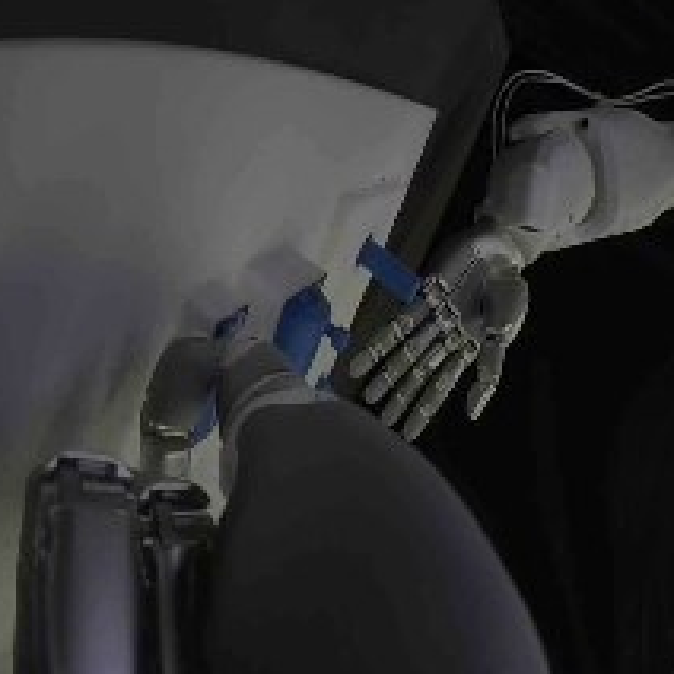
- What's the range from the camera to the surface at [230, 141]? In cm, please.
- about 12.1 cm
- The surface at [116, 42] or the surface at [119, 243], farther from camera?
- the surface at [119, 243]
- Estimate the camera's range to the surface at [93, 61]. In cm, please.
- about 7.0 cm
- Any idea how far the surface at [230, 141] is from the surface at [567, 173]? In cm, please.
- about 41.3 cm
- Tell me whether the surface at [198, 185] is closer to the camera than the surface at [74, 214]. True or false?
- false
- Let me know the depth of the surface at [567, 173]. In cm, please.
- about 41.9 cm
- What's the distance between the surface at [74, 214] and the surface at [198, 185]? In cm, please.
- about 4.2 cm
